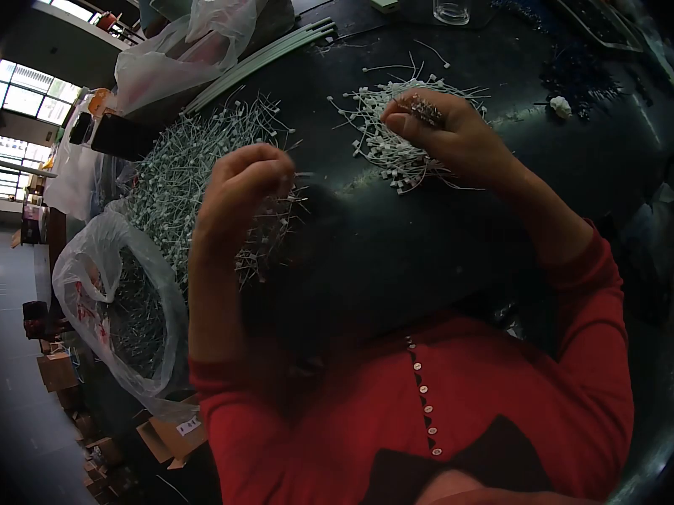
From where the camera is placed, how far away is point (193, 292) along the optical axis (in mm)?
236

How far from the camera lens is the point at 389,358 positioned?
284 millimetres

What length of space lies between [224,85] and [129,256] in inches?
14.34

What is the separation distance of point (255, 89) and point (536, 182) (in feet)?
1.37

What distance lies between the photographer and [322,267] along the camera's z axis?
1.129ft

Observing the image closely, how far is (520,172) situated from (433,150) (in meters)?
0.08

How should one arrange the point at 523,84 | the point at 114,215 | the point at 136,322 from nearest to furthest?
the point at 523,84 < the point at 114,215 < the point at 136,322

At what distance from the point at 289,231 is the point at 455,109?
24.2cm

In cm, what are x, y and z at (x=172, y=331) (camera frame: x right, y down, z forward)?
(-25.1, 12.0, 32.1)

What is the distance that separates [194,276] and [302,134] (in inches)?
9.28

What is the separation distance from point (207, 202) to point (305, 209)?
0.476 feet

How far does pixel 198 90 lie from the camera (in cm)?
37.8

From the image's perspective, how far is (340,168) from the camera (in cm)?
31.6

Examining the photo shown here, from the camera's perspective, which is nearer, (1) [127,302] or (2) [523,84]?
(2) [523,84]

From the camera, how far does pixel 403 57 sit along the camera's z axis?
0.970 ft

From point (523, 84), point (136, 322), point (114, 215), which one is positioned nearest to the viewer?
point (523, 84)

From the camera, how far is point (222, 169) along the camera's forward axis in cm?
21.3

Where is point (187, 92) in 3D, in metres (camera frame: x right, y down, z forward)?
(-0.290, -0.311, 0.365)

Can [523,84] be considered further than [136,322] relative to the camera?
No

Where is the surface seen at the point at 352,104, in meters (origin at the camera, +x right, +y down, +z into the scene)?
(0.021, -0.203, 0.312)

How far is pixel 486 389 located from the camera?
8.02 inches

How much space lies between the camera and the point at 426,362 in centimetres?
26.3
